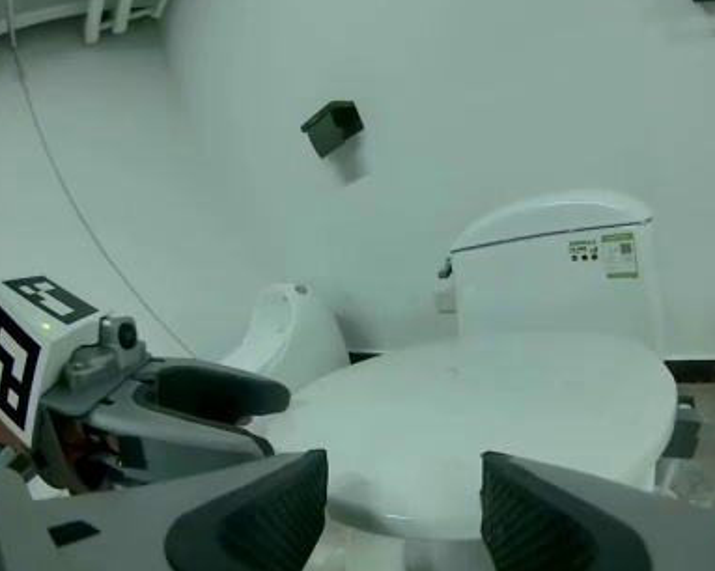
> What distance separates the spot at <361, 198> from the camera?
1.023m
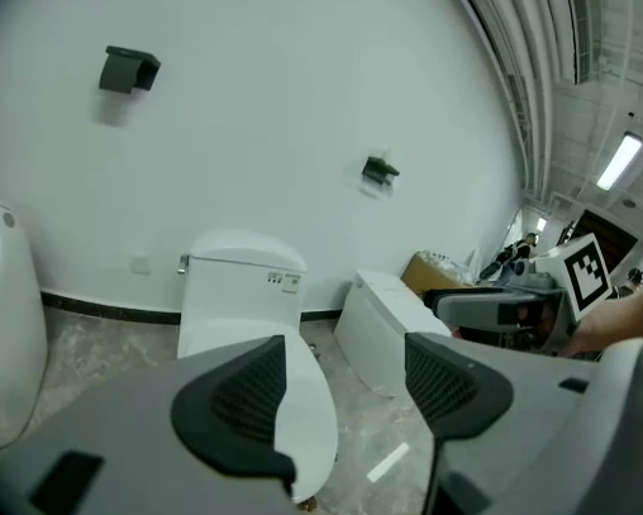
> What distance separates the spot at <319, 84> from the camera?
0.613m
